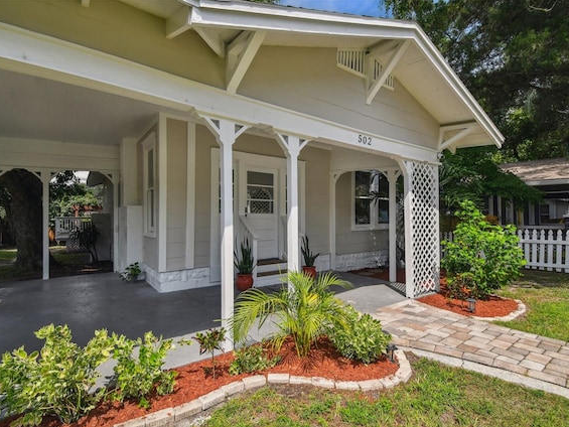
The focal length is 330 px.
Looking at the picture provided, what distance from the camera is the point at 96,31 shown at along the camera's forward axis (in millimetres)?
2656

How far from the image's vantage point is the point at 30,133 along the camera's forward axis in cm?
646

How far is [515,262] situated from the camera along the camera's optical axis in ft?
17.6

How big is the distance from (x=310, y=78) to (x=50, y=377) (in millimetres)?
4151

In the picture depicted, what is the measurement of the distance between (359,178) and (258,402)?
23.6 ft

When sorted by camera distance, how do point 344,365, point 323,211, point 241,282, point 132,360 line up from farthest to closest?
point 323,211, point 241,282, point 344,365, point 132,360

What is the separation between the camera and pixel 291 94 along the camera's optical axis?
13.7 feet

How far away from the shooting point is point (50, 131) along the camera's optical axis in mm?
6341

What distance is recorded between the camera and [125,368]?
242 cm

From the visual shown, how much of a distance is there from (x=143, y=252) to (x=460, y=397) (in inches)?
245

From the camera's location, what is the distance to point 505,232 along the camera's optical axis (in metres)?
5.71

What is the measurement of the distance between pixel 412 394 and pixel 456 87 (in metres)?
4.98

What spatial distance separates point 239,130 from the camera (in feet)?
12.0

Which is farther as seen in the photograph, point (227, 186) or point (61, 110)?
point (61, 110)

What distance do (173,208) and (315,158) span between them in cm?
365

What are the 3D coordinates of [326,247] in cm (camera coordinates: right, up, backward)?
(104, -84, -812)

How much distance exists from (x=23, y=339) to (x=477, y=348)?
5.21 meters

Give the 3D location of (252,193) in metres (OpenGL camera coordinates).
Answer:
(-0.69, 0.42, -6.92)

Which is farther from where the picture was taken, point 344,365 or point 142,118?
point 142,118

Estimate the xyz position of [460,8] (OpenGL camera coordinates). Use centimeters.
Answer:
(531, 619, -995)

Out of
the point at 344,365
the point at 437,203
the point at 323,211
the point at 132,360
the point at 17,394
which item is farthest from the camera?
the point at 323,211

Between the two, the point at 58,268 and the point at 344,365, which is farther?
the point at 58,268

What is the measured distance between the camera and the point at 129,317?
14.7ft
